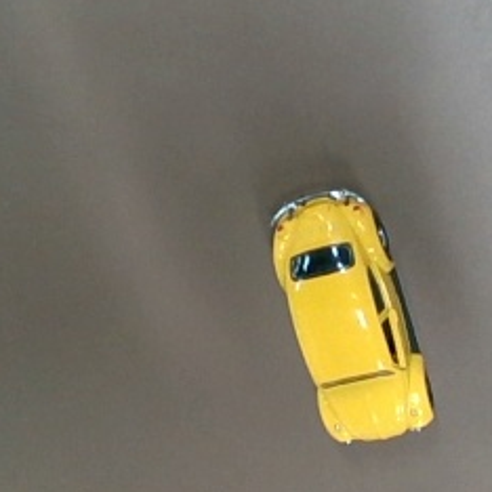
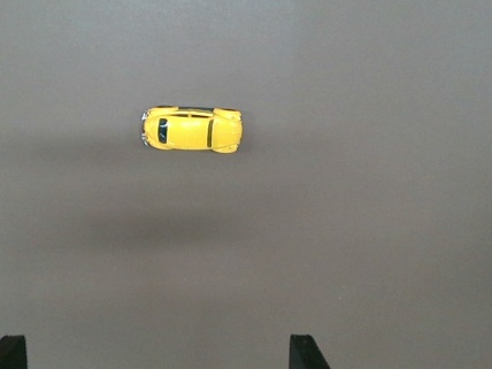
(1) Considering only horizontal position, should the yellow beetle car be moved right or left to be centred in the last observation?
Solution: right
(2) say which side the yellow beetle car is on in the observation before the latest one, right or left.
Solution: right
